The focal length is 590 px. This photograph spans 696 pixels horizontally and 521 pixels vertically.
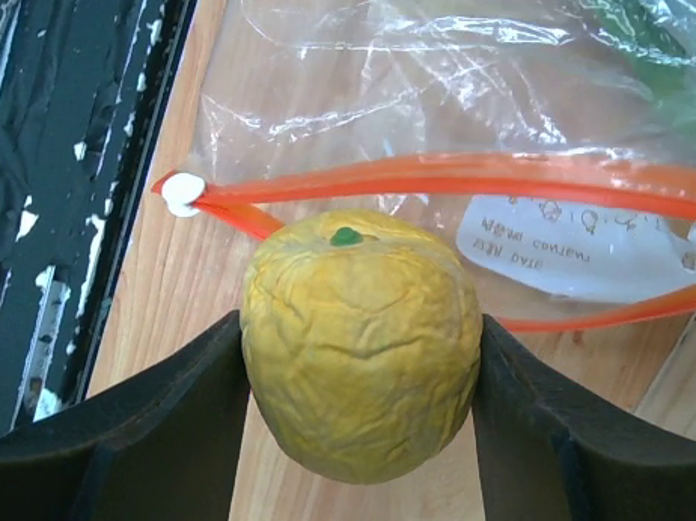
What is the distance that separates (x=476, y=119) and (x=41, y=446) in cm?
21.5

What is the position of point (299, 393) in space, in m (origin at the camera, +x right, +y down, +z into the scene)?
(-0.009, 0.026, 0.116)

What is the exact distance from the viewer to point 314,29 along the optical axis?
25.4 cm

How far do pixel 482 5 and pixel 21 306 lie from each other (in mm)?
251

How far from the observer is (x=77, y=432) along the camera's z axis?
0.077 meters

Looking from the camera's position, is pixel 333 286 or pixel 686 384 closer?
pixel 333 286

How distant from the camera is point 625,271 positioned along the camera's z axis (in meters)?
0.219

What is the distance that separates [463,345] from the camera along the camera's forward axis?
11.9 centimetres

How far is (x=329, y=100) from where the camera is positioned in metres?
0.257

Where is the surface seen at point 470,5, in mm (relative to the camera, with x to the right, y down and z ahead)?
(51, -107, 240)

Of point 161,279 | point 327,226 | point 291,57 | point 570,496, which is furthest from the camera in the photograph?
point 161,279

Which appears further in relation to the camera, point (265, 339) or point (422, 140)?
point (422, 140)

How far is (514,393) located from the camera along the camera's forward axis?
0.095 m

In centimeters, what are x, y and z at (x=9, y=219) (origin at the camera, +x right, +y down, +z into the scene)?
(-15.8, -1.9, 28.2)

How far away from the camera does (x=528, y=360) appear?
0.358 ft

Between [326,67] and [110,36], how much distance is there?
99 millimetres

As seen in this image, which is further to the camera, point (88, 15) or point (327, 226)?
point (88, 15)

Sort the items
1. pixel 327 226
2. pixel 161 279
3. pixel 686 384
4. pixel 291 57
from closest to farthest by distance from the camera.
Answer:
1. pixel 327 226
2. pixel 686 384
3. pixel 291 57
4. pixel 161 279

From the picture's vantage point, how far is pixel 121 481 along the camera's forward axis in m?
0.074

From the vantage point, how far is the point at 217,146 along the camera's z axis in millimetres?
266

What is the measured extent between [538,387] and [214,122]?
0.689ft

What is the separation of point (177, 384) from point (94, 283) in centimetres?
20.4

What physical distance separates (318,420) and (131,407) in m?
0.039
